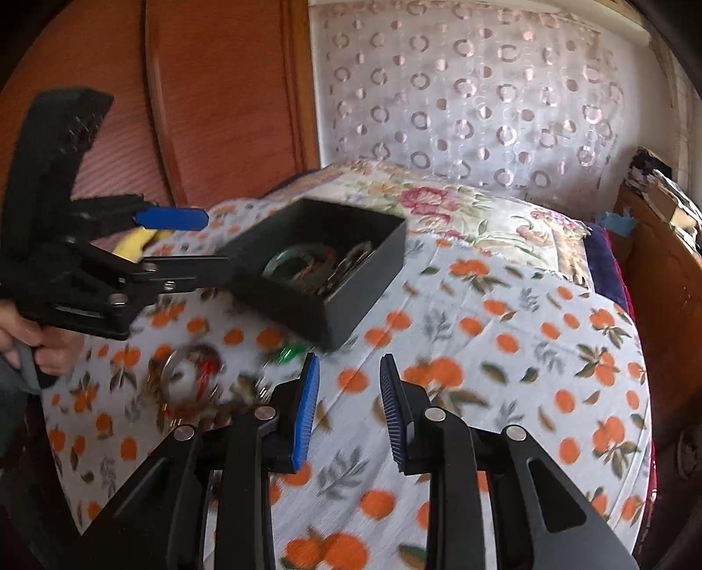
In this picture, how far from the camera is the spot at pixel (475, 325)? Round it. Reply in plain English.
0.21 m from the camera.
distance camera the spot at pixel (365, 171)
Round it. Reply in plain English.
1.26 m or so.
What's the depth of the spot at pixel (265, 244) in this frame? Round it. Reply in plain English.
About 0.26 m from the camera.
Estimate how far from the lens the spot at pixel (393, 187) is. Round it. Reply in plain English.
It's about 1.16 m away.
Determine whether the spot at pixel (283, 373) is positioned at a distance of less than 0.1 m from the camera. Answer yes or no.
no
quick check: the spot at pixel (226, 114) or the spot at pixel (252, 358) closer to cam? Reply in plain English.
Going with the spot at pixel (252, 358).
